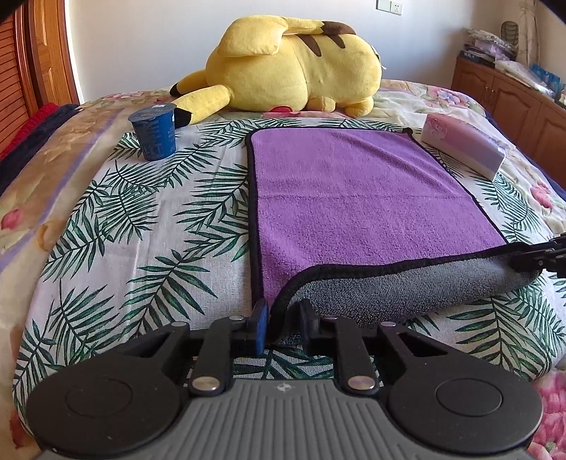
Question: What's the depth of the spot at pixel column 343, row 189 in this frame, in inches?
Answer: About 10.3 in

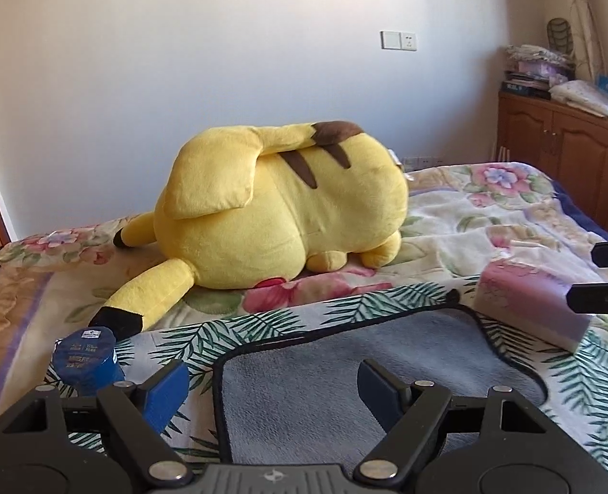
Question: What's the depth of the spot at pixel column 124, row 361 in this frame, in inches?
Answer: About 13.3 in

